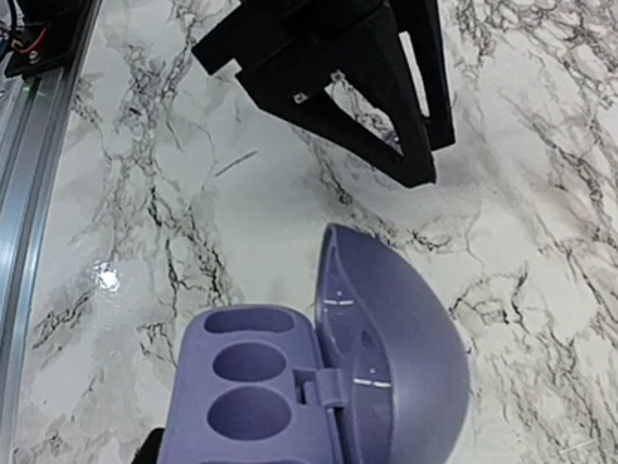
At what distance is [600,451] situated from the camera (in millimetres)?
178

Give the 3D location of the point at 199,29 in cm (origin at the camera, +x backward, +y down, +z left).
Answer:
(-38.6, -16.3, 8.6)

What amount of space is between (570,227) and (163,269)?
209 mm

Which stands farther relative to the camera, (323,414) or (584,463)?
(584,463)

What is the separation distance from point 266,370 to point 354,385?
27mm

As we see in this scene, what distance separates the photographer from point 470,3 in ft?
1.19

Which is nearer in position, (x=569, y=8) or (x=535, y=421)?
(x=535, y=421)

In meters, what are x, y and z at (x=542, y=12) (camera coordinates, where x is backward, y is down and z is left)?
(-0.349, -0.164, -0.186)

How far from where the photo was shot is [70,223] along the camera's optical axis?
28.0 centimetres

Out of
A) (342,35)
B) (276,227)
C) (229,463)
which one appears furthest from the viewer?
(276,227)

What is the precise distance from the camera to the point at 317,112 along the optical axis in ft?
0.68

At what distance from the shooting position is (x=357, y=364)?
0.08 meters

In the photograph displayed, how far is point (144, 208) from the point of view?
0.28 metres

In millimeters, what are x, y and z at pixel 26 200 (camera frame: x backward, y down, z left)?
(-299, -18, 183)

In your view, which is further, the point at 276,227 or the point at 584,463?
the point at 276,227

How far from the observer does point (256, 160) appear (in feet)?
0.96

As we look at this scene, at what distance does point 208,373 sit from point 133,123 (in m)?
0.28

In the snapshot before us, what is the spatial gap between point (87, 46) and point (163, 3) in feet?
0.27

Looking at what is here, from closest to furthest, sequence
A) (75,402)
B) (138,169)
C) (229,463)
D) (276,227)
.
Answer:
(229,463) < (75,402) < (276,227) < (138,169)

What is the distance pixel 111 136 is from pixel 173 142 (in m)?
0.05

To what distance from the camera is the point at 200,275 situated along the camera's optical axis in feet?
0.82

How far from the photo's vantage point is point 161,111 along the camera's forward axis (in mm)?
330
